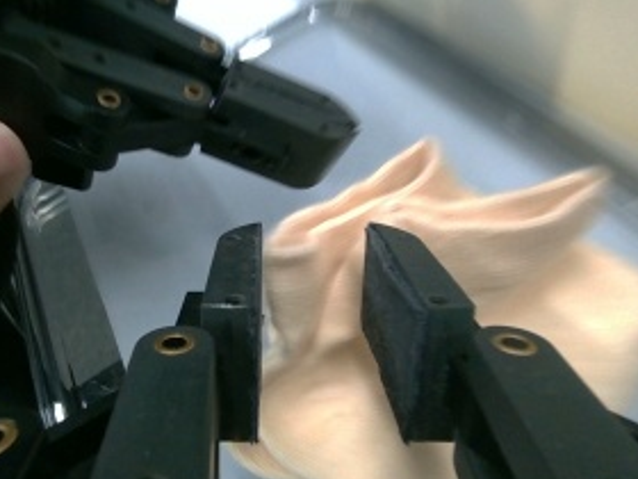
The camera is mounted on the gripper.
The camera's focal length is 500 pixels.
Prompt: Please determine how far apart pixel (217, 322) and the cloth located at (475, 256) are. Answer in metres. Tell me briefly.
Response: Pixel (217, 322) and the cloth located at (475, 256) sit about 0.056 metres from each other.

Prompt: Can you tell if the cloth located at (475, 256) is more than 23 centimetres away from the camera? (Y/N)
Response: N

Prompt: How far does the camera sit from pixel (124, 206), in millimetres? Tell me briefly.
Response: Pixel (124, 206) appears at a camera distance of 206 millimetres.

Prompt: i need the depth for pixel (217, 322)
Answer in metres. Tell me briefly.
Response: Pixel (217, 322) lies at roughly 0.069 metres from the camera.

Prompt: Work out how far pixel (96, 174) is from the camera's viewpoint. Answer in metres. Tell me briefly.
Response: Measured from the camera, pixel (96, 174) is 0.222 metres away.

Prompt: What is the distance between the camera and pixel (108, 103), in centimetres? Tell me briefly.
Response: In camera coordinates, pixel (108, 103) has a depth of 10.9 centimetres.

